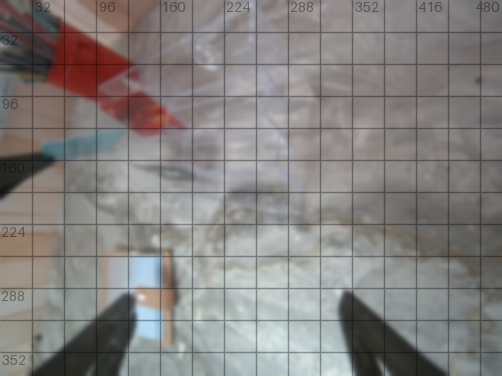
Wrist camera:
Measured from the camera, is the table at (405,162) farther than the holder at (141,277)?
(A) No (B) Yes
A
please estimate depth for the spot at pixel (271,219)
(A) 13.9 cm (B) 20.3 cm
B
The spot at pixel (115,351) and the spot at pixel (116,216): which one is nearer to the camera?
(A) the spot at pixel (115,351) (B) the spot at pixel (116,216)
A
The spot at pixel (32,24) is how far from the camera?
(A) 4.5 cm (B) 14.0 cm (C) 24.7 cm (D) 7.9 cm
C
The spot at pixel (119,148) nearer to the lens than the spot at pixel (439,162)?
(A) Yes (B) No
B
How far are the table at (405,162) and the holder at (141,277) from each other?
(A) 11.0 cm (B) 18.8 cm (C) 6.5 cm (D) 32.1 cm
D
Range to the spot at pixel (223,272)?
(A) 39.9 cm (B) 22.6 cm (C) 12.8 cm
B
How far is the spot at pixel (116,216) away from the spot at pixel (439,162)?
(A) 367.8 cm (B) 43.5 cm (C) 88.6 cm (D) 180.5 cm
B
